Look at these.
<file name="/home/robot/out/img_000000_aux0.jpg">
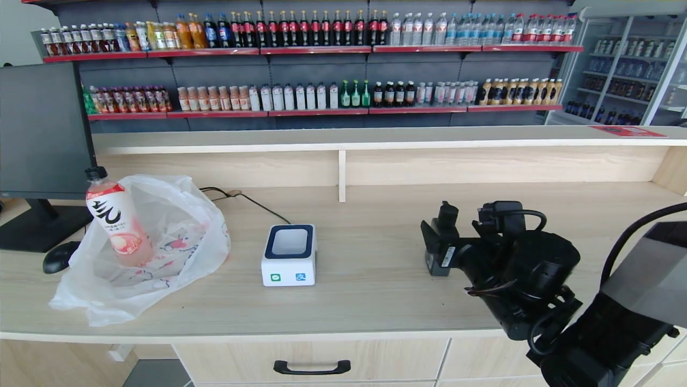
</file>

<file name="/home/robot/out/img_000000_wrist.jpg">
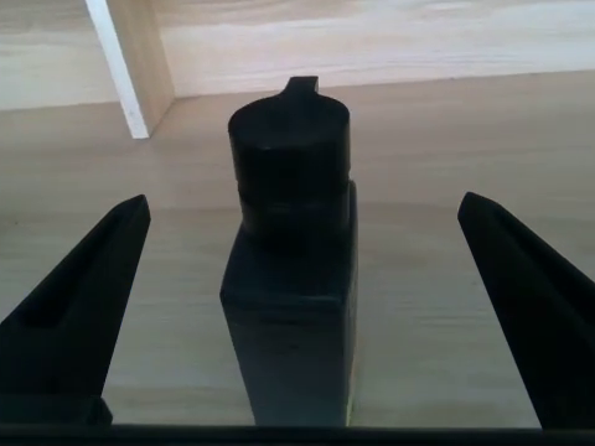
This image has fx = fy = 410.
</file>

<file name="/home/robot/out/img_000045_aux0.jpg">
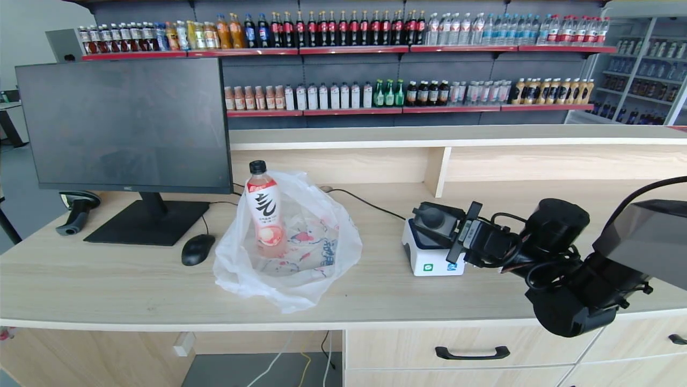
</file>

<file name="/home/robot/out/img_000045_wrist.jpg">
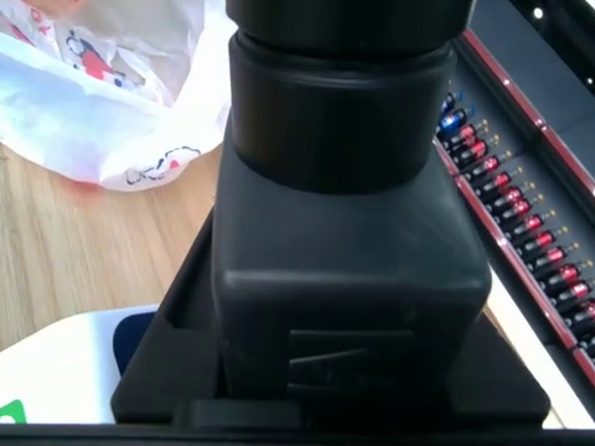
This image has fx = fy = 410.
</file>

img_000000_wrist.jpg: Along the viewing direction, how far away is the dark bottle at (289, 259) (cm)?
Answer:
10.3 centimetres
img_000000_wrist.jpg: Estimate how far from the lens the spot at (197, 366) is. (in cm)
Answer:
20.6 centimetres
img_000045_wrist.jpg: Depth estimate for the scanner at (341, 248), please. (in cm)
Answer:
5.4 centimetres
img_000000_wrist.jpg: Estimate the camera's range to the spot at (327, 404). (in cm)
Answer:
12.4 centimetres
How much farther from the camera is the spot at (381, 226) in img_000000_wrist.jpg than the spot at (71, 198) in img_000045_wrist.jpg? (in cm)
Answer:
5.3 centimetres
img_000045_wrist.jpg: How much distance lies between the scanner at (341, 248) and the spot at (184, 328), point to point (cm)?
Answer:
4.2 centimetres
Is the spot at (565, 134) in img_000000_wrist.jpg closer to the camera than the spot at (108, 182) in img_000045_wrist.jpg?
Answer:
No
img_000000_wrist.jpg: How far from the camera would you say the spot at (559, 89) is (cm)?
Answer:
40.6 centimetres
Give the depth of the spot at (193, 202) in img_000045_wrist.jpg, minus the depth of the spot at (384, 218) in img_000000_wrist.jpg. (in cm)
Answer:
6.4 centimetres
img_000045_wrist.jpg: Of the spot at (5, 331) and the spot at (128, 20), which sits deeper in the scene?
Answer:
The spot at (128, 20)
